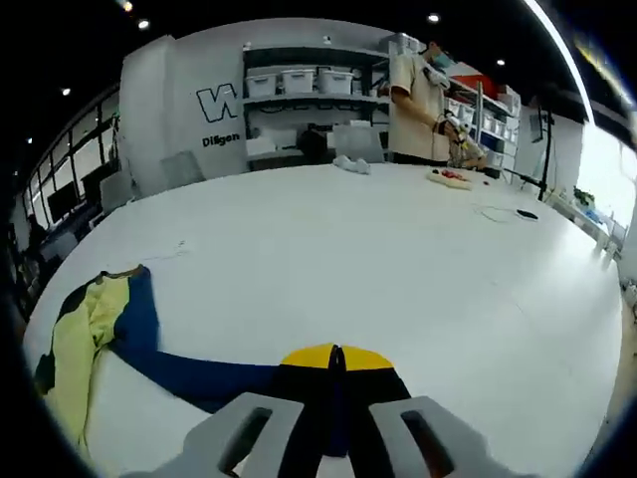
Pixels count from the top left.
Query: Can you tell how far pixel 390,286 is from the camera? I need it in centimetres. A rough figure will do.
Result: 24
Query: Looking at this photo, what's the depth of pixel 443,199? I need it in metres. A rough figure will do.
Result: 0.45
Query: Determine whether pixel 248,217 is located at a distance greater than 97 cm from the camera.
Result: No
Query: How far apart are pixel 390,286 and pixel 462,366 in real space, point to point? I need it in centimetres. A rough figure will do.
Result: 13
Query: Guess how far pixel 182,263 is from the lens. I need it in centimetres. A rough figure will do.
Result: 30
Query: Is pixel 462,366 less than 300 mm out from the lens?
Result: Yes
